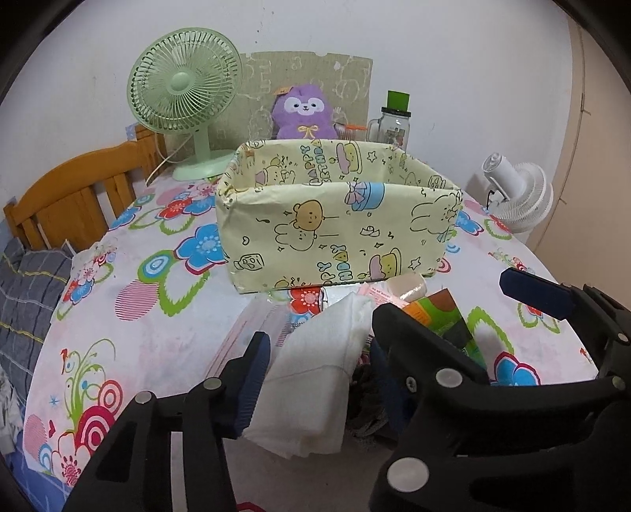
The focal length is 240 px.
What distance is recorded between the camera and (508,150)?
0.65 metres

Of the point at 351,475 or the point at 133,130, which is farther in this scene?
the point at 133,130

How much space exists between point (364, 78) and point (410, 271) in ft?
1.92

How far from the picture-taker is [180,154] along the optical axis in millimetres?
520

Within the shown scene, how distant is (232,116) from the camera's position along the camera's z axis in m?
0.50

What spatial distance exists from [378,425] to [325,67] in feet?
2.30

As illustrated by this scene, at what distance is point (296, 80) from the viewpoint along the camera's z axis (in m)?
0.47

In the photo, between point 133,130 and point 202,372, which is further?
point 133,130

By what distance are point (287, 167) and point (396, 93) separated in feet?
1.26

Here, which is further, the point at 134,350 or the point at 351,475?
the point at 134,350

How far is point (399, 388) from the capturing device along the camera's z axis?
0.07 m

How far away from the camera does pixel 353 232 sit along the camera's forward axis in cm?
17.7

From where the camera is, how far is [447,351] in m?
0.06

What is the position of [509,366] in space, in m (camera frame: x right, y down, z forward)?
(0.171, 0.081, 0.154)

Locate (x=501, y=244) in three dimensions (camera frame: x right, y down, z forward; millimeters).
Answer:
(289, -49, 300)

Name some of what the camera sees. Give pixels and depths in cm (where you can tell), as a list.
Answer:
- pale yellow cartoon-print box (335, 232): 17.3 cm
- folded white cloth (311, 394): 9.4 cm
- green desk fan (185, 86): 26.6 cm
- wooden headboard (79, 189)
- purple plush toy (303, 114): 44.7 cm

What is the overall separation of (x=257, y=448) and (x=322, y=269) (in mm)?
143

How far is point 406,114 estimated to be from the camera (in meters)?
0.44
